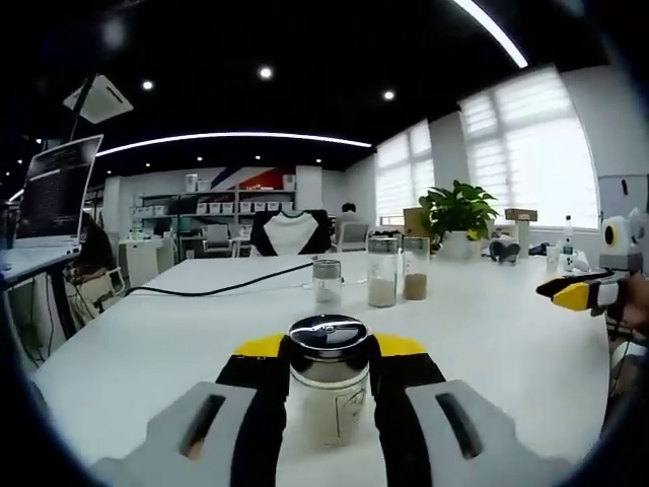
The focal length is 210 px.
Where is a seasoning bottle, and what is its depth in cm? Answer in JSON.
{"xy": [381, 248], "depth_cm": 35.9}
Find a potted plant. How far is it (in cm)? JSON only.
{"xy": [458, 213], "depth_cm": 80.7}
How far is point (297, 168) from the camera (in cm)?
516.8
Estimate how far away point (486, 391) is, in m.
0.118
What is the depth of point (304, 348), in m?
0.097
